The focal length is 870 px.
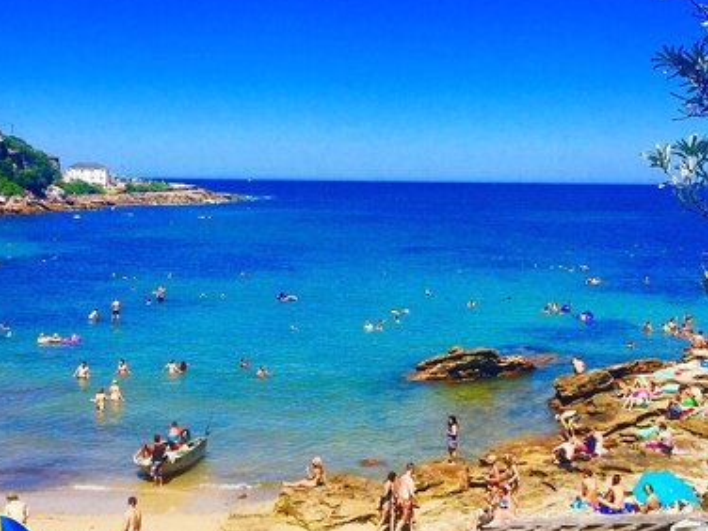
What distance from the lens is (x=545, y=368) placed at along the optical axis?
33637mm

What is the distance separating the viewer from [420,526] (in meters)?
16.6

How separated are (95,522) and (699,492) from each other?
12511 millimetres

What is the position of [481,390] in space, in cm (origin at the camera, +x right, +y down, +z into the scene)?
(436, 430, 2977)

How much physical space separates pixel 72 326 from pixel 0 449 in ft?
63.1

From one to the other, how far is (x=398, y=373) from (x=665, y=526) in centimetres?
2048

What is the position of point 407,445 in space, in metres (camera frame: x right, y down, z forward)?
(1.46, 4.87, 23.51)

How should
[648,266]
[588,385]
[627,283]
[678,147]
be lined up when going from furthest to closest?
[648,266], [627,283], [588,385], [678,147]

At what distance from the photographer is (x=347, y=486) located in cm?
1887

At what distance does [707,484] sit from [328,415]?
1153cm

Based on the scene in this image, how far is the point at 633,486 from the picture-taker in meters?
17.5

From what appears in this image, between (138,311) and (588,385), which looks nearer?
(588,385)

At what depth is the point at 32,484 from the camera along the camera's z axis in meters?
20.6

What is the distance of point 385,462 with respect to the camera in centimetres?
2201

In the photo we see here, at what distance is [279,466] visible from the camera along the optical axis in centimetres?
2181

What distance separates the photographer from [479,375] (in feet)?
103

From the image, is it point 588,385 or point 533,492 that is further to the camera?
point 588,385

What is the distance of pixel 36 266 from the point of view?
66415 millimetres

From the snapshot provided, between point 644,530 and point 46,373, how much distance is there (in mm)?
25019

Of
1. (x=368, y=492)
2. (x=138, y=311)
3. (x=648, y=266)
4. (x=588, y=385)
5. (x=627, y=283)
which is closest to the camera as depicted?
(x=368, y=492)

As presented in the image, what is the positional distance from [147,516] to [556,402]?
46.7 ft

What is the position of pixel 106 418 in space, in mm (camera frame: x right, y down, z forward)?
(-7400, 4599, 26120)

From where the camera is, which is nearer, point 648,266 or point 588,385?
point 588,385
